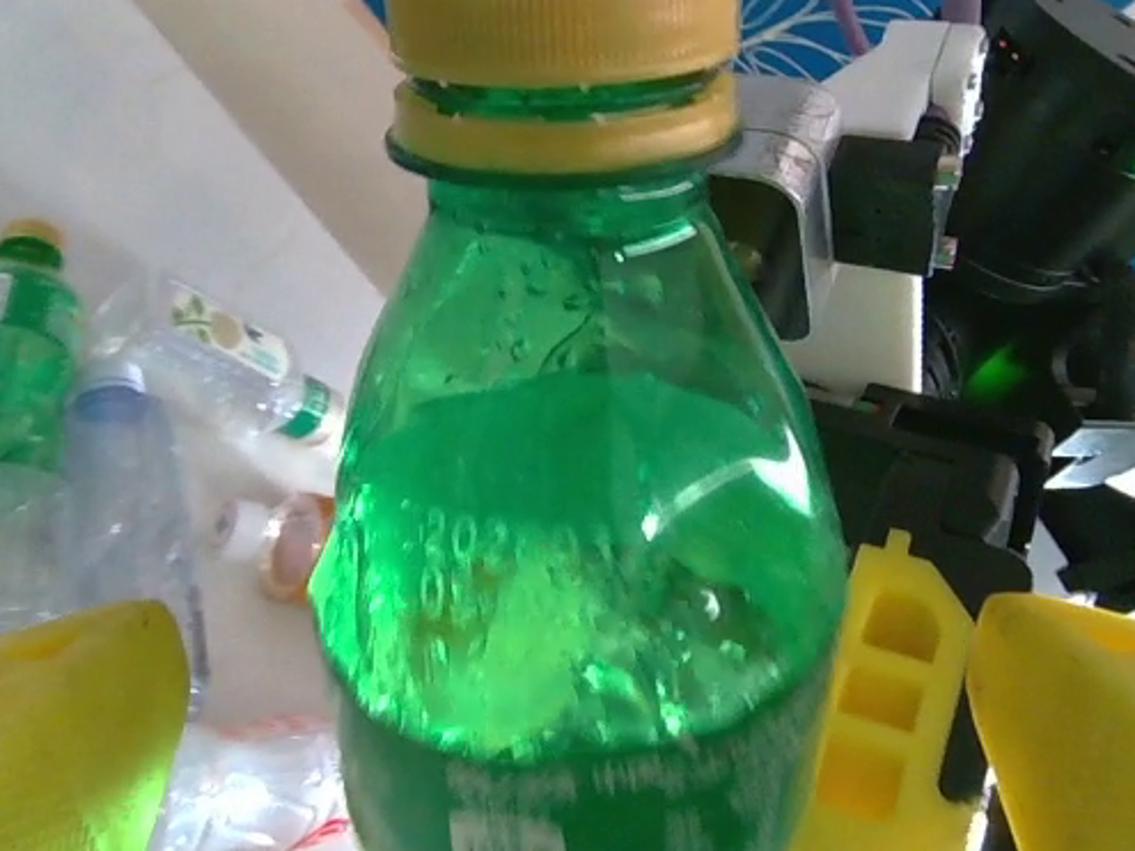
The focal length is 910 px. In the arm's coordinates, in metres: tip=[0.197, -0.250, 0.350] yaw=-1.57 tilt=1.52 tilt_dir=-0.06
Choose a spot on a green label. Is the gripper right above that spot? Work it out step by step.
Green label: at (721, 797)
Going straight down, the gripper lands at: (575, 644)
Gap right in the image ≈ 0.010 m
Gap up in the image ≈ -0.016 m
Image right, in the arm's axes = (cos(yaw), sin(yaw)) = (cos(-1.57), sin(-1.57)) = (0.001, -1.000)
Image up, in the arm's axes = (-sin(yaw), cos(yaw)) = (1.000, 0.001)
Move = gap right * image right + gap up * image up = 0.010 * (0.001, -1.000) + (-0.016) * (1.000, 0.001) = (-0.016, -0.010) m
Target = tip + move = (0.197, -0.250) + (-0.016, -0.010) = (0.181, -0.260) m
Distance to move = sqrt((-0.016)^2 + (-0.010)^2) = 0.019 m
Lined up (within 0.02 m)? 0.019 < 0.02, so yes
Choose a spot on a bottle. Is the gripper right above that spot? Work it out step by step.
Bottle: at (1, 354)
Going straight down, the gripper lands at: (575, 644)
Gap right in the image ≈ -0.080 m
Gap up in the image ≈ 0.263 m
Image right, in the arm's axes = (cos(yaw), sin(yaw)) = (cos(-1.57), sin(-1.57)) = (0.001, -1.000)
Image up, in the arm's axes = (-sin(yaw), cos(yaw)) = (1.000, 0.001)
Move = gap right * image right + gap up * image up = -0.080 * (0.001, -1.000) + 0.263 * (1.000, 0.001) = (0.263, 0.080) m
Target = tip + move = (0.197, -0.250) + (0.263, 0.080) = (0.460, -0.170) m
Distance to move = sqrt(0.263^2 + 0.080^2) = 0.275 m
Lined up (within 0.02 m)? 0.275 >= 0.02, so no
